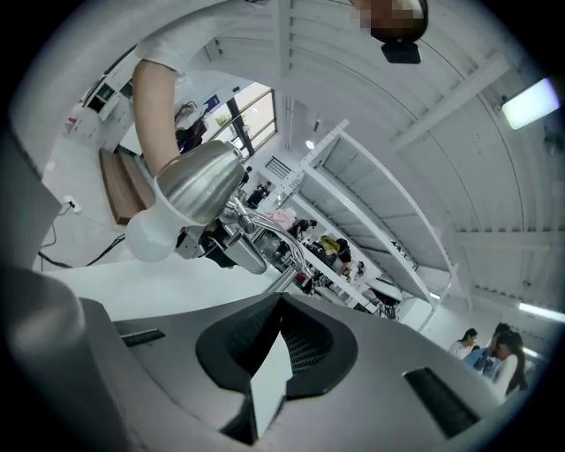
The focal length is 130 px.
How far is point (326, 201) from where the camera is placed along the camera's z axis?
40.84 inches

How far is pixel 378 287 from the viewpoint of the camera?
2.821 ft

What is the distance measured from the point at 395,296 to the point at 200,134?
170.95 inches

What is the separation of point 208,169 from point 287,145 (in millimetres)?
7211

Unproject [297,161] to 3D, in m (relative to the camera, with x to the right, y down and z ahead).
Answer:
(0.664, -3.059, 6.026)

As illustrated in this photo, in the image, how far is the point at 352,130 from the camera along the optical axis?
1.453 metres

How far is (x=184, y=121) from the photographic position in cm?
187.0

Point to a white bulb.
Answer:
[150, 237]

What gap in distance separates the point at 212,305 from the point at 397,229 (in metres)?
1.662

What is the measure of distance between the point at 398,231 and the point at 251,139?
5997 mm

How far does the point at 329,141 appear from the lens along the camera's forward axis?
787mm

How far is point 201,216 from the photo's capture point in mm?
86

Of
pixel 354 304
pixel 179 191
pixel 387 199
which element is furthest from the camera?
pixel 354 304

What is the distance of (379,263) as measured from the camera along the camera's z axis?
122.3 cm

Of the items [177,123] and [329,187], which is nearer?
[329,187]

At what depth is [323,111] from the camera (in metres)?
1.482

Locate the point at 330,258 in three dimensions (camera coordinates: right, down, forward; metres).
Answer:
(0.374, 0.264, 1.003)

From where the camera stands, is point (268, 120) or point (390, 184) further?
point (268, 120)
